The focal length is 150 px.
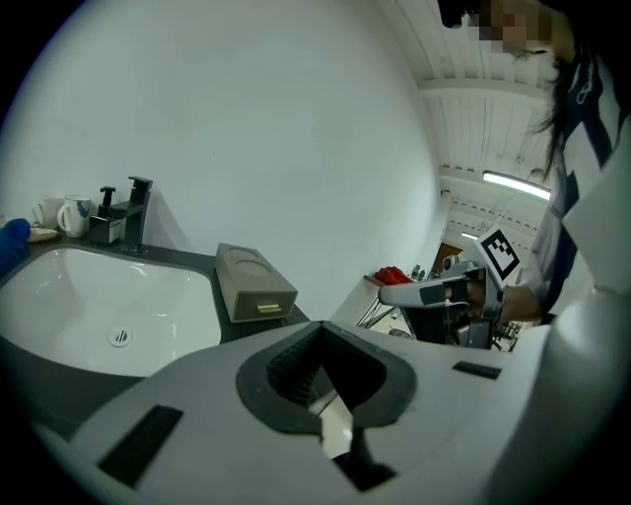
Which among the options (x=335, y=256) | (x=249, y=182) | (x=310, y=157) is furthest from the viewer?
(x=335, y=256)

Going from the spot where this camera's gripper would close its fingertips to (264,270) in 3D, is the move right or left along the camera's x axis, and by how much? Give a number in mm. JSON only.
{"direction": "left", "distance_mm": 124}

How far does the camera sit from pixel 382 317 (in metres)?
2.08

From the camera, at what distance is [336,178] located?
2.161ft

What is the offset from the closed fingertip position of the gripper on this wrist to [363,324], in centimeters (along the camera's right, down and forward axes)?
(53.7, 79.0, 147.8)

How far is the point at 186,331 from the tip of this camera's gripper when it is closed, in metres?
0.23

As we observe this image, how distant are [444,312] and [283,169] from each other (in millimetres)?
570

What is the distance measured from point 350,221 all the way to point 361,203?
13.7 cm

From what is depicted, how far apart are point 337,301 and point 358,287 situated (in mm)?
248

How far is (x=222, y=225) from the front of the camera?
418 mm

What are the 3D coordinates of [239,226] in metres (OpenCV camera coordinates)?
(-0.254, -0.083, 0.454)

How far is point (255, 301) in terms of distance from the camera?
0.23 m

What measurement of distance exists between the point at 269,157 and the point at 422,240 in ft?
9.60

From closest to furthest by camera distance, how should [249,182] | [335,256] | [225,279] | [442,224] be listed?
[225,279]
[249,182]
[335,256]
[442,224]

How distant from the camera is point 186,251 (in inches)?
14.47

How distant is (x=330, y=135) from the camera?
0.55 m

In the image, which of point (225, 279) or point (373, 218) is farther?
point (373, 218)

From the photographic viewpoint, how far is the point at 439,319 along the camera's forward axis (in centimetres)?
13.5

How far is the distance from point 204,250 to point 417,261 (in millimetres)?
3356

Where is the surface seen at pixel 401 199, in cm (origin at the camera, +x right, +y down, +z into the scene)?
(80.4, -49.0, 124.9)

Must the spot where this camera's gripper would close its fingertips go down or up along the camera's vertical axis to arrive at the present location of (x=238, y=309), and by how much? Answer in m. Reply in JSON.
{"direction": "down", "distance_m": 0.038}

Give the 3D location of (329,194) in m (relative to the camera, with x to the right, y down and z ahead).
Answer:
(0.063, -0.266, 0.667)

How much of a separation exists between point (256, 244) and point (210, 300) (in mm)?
289

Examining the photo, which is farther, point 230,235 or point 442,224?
point 442,224

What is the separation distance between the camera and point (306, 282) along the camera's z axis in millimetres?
760

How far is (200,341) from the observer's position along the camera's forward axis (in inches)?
6.48

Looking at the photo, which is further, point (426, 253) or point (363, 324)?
point (426, 253)
